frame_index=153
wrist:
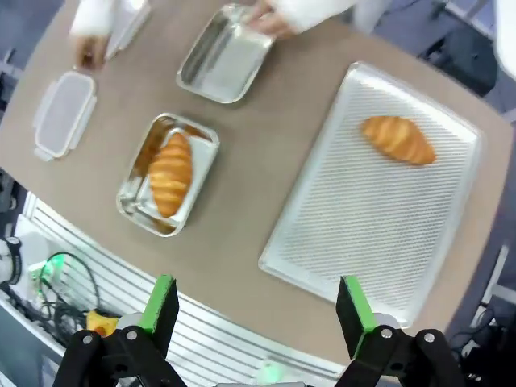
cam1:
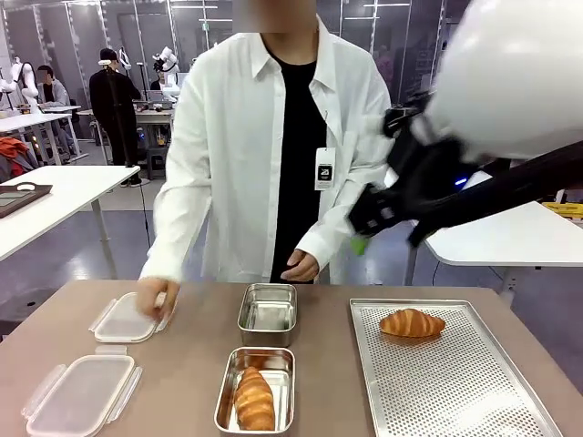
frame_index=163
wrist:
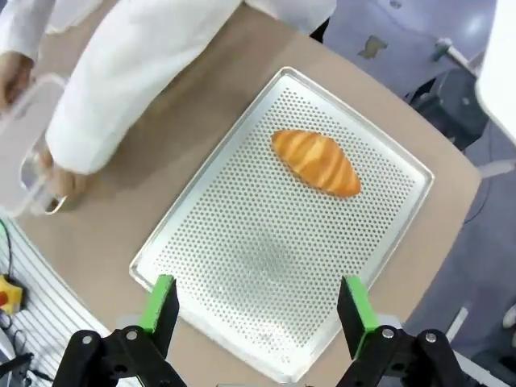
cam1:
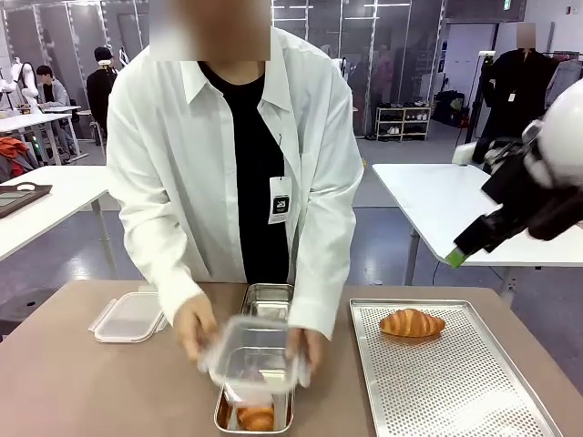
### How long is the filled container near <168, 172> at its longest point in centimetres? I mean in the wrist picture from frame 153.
19.1 cm.

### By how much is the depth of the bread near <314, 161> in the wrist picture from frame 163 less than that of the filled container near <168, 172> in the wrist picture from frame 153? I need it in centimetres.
8.7 cm.

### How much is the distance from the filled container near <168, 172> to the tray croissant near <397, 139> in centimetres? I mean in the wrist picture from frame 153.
38.2 cm.

